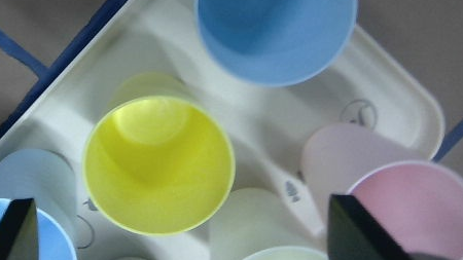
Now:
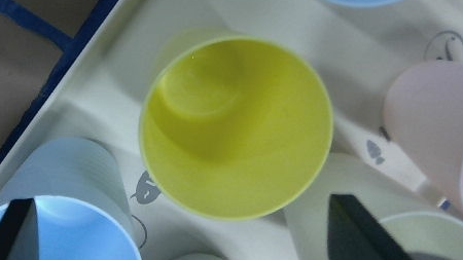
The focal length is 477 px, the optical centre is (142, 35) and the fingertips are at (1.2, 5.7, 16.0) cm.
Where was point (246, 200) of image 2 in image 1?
[165, 221]
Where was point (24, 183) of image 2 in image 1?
out of view
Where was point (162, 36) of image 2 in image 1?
[122, 76]
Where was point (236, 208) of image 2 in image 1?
[152, 226]
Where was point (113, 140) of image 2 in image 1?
[73, 155]
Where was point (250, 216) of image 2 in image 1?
[165, 233]
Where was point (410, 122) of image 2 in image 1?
[317, 172]
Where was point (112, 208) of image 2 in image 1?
[58, 214]
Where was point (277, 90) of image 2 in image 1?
[205, 137]
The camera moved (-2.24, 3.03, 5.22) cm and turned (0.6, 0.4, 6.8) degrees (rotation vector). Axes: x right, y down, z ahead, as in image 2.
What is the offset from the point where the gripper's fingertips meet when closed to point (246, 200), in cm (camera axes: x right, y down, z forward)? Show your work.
In image 1: (165, 221)
Lens distortion: small
Without the rotation = (165, 221) rotated by (-0.6, -0.4, -6.8) degrees = (184, 223)
Parallax in x = 184 - 246 = -62 px
Pixels from centre = 184 - 142 = 42 px
Depth = (focal length * move right - pixels from centre * move ahead) / parallax = (477 * (-2.24) - 42 * 5.22) / (-62) = (-1068.48 - 219.24) / (-62) = -1287.72 / (-62) = 20.8 cm
Right of the camera = (x - centre x) * depth / focal length = (246 - 142) * 20.8 / 477 = 4.5 cm
Down from the camera = (y - centre y) * depth / focal length = (200 - 35) * 20.8 / 477 = 7.2 cm
Offset = (right, down, depth) - fingertips = (4.5, 7.2, 20.8) - (1.2, 5.7, 16.0) = (3.3, 1.5, 4.8) cm
Between the fingers? no
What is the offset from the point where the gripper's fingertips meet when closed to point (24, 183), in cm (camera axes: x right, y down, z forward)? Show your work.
In image 1: out of view, so can't triangulate
Depth by eye ≈ 20.3 cm
Right of the camera = (x - centre x) * depth / focal length = (24 - 142) * 20.3 / 477 = -5.0 cm
Down from the camera = (y - centre y) * depth / focal length = (183 - 35) * 20.3 / 477 = 6.3 cm
Offset = (right, down, depth) - fingertips = (-5.0, 6.3, 20.3) - (1.2, 5.7, 16.0) = (-6.2, 0.6, 4.3) cm
Between the fingers? no
